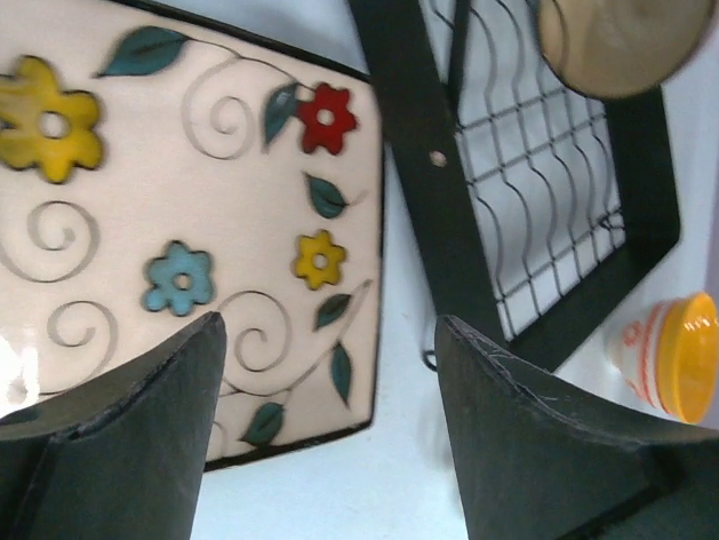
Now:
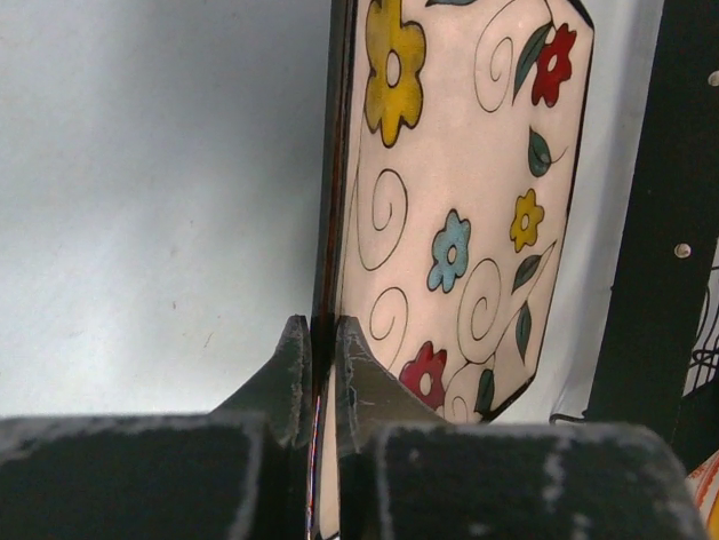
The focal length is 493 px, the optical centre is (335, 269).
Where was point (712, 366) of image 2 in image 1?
[615, 227]
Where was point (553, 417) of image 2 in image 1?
[423, 352]
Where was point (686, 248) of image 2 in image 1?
[439, 153]
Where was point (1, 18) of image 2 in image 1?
out of view
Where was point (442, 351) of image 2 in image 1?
hidden
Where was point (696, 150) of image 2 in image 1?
[406, 50]
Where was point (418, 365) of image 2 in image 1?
hidden
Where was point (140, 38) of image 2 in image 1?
out of view
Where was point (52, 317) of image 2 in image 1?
out of view
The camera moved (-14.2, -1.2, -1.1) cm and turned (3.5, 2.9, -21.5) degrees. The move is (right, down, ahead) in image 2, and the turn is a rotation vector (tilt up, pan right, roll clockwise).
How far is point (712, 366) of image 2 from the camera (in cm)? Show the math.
In image 1: (615, 227)
Lens distortion: small
With the camera's turn undone = (615, 227) rotated by (-3.5, -2.9, 21.5) degrees = (575, 356)
Disparity in x = 575 - 712 = -137 px
Pixels from centre = 575 - 335 = 240 px
Depth = (focal length × move right - pixels from centre × move ahead) / disparity = (493 × (-14.2) - 240 × (-1.1)) / (-137) = (-7000.6 - (-264)) / (-137) = -6736.6 / (-137) = 49.2 cm
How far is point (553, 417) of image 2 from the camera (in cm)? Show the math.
In image 1: (423, 352)
Lens distortion: small
With the camera's turn undone = (423, 352) rotated by (-3.5, -2.9, 21.5) degrees = (357, 404)
Disparity in x = 357 - 553 = -196 px
Pixels from centre = 357 - 335 = 22 px
Depth = (focal length × move right - pixels from centre × move ahead) / disparity = (493 × (-14.2) - 22 × (-1.1)) / (-196) = (-7000.6 - (-24.2)) / (-196) = -6976.4 / (-196) = 35.6 cm
